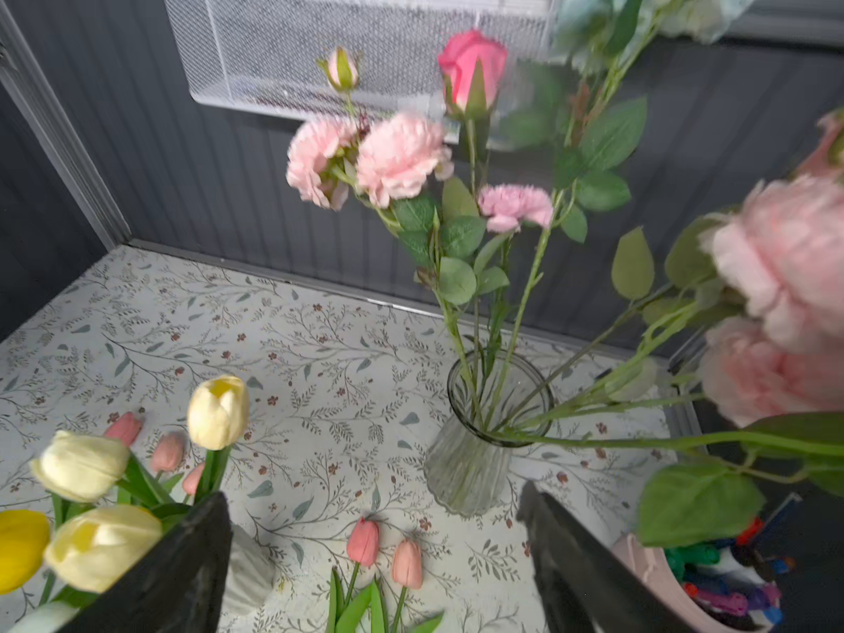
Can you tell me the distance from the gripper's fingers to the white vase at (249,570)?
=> 367 mm
